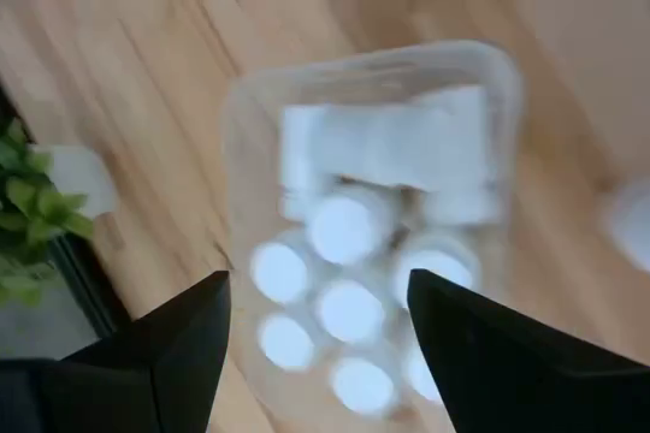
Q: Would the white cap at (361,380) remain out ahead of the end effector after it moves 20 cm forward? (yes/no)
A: no
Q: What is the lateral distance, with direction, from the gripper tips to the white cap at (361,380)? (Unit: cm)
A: right: 2.9 cm
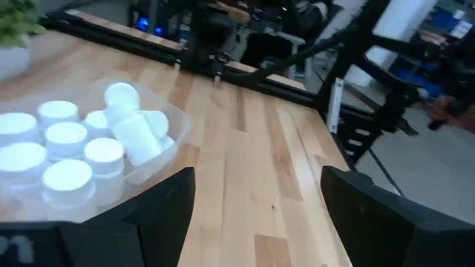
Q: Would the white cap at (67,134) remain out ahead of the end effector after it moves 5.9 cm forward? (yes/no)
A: yes
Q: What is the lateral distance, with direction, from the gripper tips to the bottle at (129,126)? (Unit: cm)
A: left: 12.9 cm
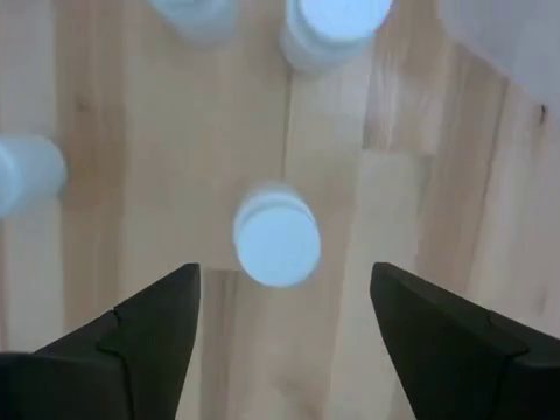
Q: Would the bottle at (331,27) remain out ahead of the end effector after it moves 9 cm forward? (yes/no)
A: no
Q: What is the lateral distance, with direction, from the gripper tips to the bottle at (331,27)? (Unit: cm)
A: right: 1.9 cm
